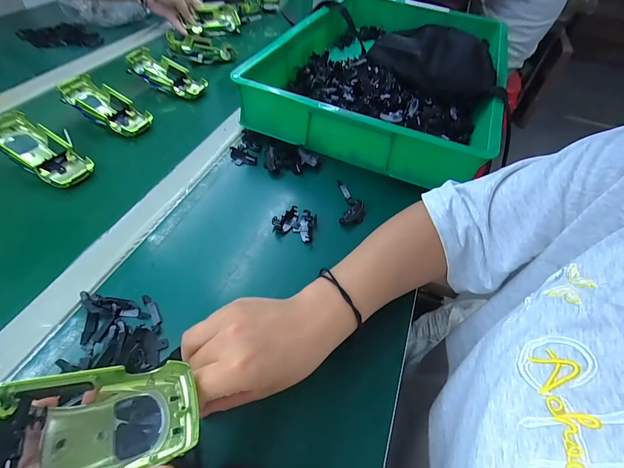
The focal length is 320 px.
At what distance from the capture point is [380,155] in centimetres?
43.9

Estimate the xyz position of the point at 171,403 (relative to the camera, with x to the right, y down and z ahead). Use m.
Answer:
(-0.090, 0.108, 0.204)

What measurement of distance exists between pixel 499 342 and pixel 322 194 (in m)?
0.259

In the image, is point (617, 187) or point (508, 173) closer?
point (617, 187)

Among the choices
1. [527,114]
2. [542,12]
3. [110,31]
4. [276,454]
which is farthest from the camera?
[527,114]

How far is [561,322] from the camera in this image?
20.3 cm

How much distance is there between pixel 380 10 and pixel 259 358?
848 millimetres

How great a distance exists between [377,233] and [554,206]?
0.145m

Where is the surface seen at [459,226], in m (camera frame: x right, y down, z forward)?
(0.140, -0.007, 0.305)

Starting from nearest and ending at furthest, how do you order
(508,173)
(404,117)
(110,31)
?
1. (508,173)
2. (404,117)
3. (110,31)

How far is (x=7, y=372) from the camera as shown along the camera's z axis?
257mm

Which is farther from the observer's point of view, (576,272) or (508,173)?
(508,173)

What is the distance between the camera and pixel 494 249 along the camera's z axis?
28.6cm

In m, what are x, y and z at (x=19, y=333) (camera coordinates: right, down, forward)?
(-0.255, 0.087, 0.280)

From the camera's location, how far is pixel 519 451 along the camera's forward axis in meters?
0.194

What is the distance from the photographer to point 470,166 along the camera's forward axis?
0.397 meters

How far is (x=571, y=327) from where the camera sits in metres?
0.197

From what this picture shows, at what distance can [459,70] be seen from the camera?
52.8 centimetres

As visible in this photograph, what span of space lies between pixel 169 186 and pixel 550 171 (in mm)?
409

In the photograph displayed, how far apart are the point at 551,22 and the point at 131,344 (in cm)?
162.8

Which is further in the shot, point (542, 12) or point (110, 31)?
point (542, 12)

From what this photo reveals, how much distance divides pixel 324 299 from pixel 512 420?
0.144m

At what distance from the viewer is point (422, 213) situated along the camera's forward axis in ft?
1.113
